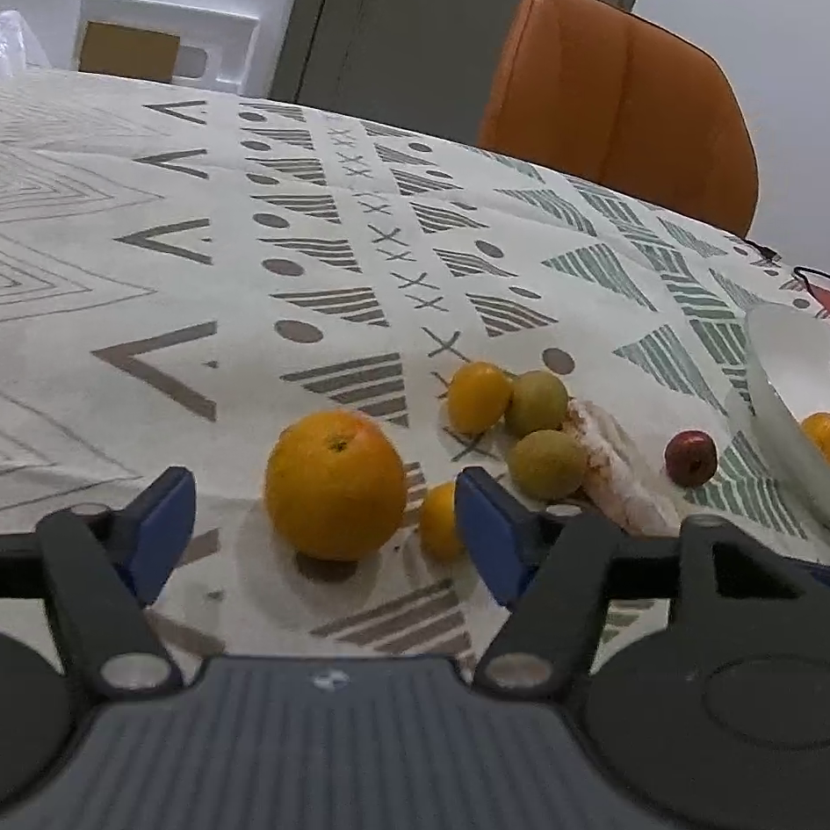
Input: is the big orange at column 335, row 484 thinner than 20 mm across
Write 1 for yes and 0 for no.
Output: 0
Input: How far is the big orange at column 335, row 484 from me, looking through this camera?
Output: Estimated at 16.9 cm.
